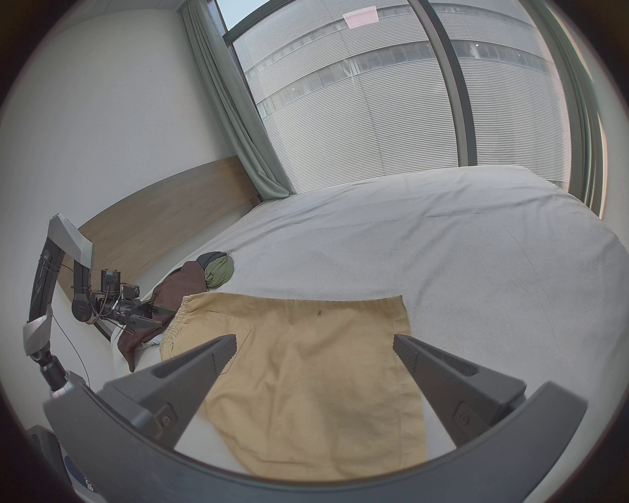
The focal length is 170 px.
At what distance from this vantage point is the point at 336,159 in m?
1.125

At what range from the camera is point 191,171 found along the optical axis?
0.921 metres

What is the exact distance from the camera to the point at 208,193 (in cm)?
103.8

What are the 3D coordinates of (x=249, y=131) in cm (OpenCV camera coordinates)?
(-48.0, -90.6, 106.3)

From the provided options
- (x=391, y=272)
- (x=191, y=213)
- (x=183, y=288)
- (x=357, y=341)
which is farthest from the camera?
(x=191, y=213)

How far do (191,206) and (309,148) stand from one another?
36.17 inches

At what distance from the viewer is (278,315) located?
0.296 metres

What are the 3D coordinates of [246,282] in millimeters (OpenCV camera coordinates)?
(-185, 82, 447)

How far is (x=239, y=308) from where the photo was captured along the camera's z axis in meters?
0.320

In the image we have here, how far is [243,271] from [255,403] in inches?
15.32

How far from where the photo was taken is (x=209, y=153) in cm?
106.7

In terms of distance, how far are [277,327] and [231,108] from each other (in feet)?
4.892

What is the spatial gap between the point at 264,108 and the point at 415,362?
5.325ft

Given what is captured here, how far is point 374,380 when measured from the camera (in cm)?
16.6

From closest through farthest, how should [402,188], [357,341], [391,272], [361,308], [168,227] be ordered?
[357,341]
[361,308]
[391,272]
[402,188]
[168,227]

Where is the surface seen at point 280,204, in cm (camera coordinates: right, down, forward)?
(-22.2, -31.8, 110.5)

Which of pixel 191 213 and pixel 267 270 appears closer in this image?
pixel 267 270

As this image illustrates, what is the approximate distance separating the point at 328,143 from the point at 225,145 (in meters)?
0.861

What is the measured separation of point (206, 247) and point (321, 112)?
1152mm

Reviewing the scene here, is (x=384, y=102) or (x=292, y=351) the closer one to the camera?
(x=292, y=351)

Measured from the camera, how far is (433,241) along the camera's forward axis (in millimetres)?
329

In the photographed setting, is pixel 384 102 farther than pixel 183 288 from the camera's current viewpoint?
Yes

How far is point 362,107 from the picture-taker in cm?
87.3
